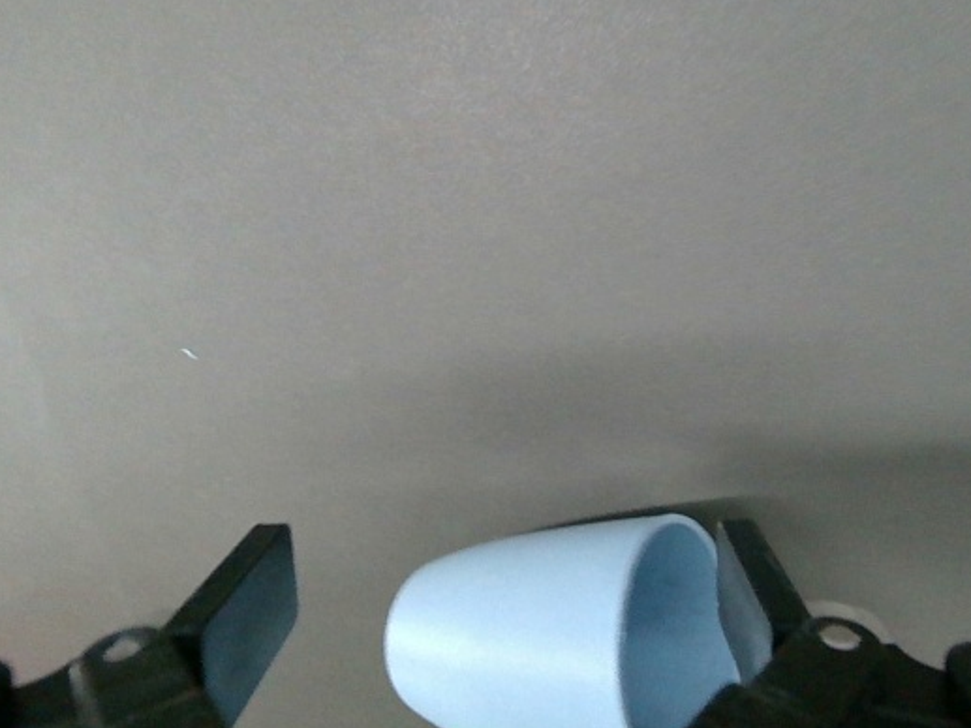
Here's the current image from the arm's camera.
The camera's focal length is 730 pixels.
In the wrist camera frame, the gripper points at the cup at (579,631) by going down.
The side-to-side move that centers the gripper on the cup at (579,631) is 17 mm right.
Ignoring sideways offset, the cup at (579,631) is ahead of the fingertips along the gripper's axis by 30 mm.
